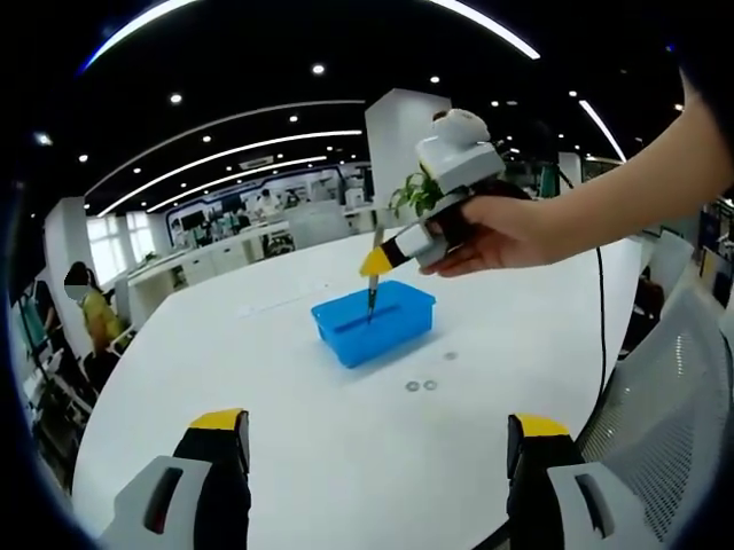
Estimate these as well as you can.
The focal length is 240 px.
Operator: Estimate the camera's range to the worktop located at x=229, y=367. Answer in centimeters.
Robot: 33.9
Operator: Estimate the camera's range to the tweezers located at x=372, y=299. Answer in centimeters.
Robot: 28.4
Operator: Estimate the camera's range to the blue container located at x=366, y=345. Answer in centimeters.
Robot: 31.9
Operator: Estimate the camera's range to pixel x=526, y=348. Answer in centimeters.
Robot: 30.0
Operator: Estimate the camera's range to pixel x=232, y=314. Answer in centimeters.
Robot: 52.9
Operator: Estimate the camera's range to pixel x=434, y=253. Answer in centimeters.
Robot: 21.7
